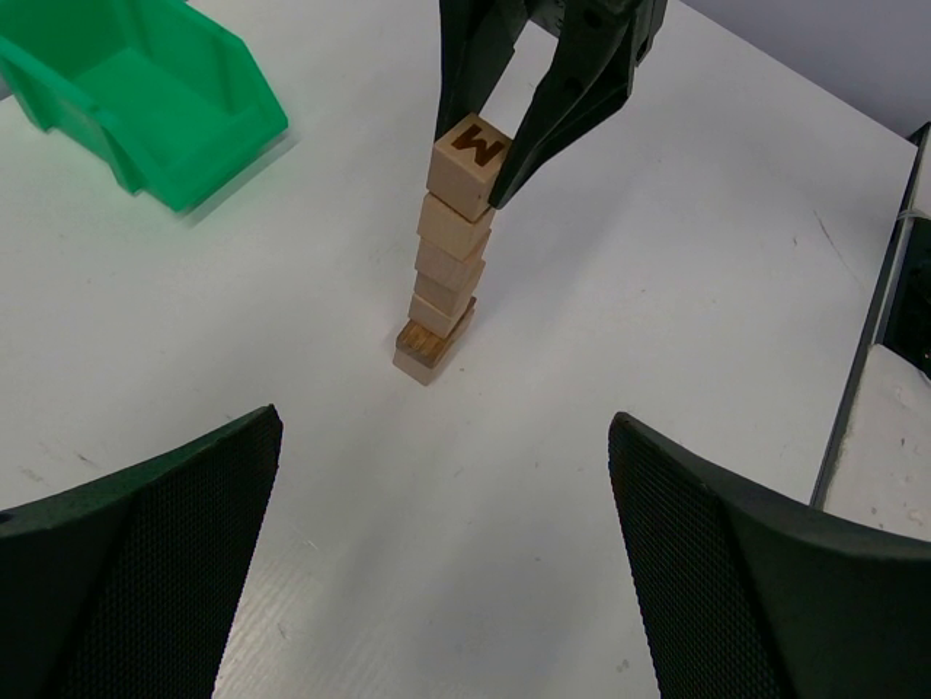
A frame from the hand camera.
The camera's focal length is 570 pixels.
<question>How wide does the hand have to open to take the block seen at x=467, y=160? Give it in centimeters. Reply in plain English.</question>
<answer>2.9 cm</answer>
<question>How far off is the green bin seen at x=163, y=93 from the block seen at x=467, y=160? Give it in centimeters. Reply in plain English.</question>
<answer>Straight line: 36.1 cm.</answer>
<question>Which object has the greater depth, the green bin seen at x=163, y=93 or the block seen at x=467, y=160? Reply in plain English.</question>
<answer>The green bin sits farther back.</answer>
